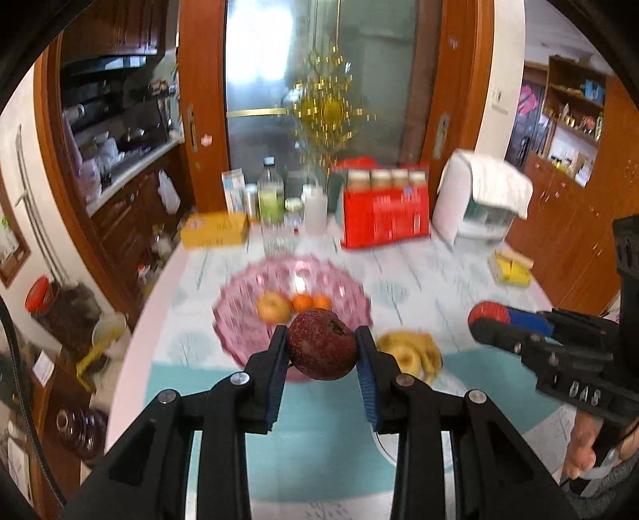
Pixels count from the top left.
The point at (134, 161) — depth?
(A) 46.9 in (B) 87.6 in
(A)

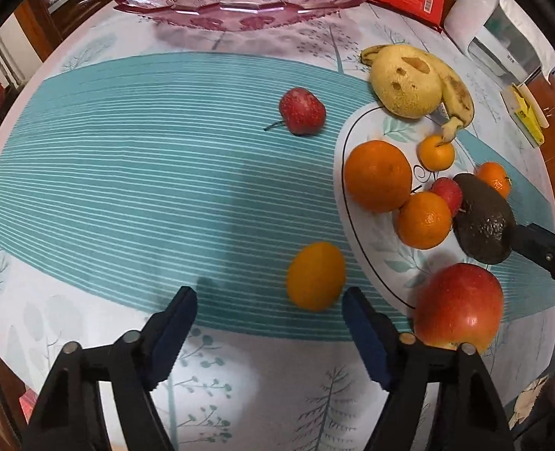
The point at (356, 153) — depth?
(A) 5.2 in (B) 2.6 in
(A)

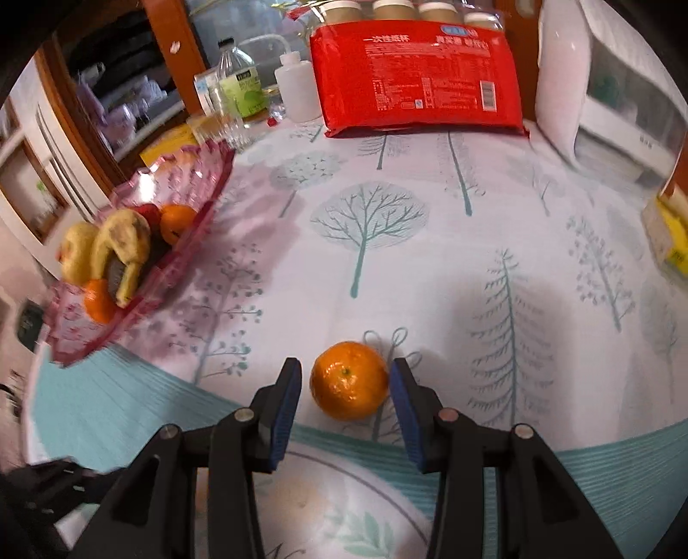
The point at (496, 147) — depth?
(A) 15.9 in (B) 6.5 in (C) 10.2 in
(C)

